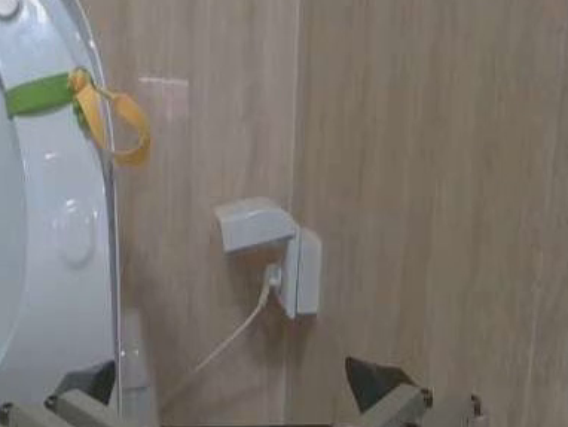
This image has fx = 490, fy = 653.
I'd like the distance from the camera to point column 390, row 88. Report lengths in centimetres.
57.9 centimetres
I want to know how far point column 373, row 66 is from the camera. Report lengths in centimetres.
61.5 centimetres
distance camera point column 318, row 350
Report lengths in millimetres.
750 millimetres
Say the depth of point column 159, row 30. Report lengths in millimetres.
790 millimetres
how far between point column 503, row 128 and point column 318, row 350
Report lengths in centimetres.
41.5 centimetres
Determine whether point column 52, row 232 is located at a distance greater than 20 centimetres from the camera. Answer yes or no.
Yes
